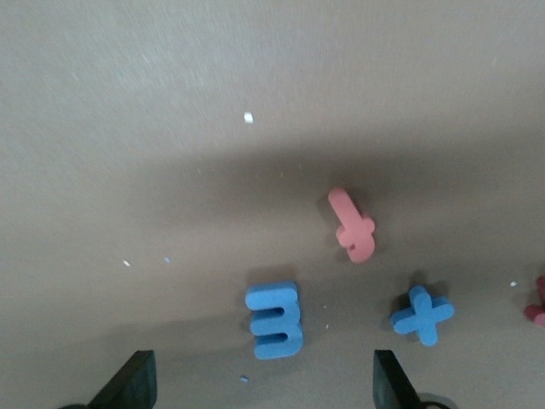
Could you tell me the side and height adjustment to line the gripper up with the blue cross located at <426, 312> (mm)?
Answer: 76 millimetres right, 17 millimetres up
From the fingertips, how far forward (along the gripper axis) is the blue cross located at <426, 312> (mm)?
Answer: Approx. 12 millimetres
